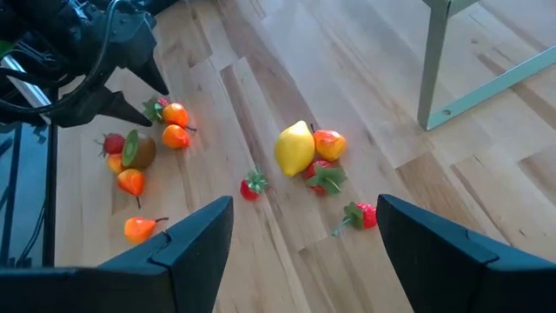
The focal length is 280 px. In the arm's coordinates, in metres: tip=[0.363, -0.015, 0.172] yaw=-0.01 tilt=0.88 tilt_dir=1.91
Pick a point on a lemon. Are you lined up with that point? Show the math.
Lemon: at (294, 148)
Where the gripper would land if lowered straight down: (367, 254)
Error right in the picture: about -0.054 m
Error up in the picture: about 0.100 m
Picture right, in the arm's axes = (cos(yaw), sin(yaw)) = (cos(-0.01), sin(-0.01)) = (1.000, -0.010)
Picture up, in the arm's axes = (-sin(yaw), cos(yaw)) = (0.010, 1.000)
Move = error right * picture right + error up * picture up = -0.054 * (1.000, -0.010) + 0.100 * (0.010, 1.000) = (-0.053, 0.101) m
New position = tip + move = (0.363, -0.015) + (-0.053, 0.101) = (0.310, 0.086) m
Distance to move = sqrt((-0.053)^2 + 0.101^2) = 0.114 m
Lined up (within 0.02 m)? 0.114 >= 0.02, so no
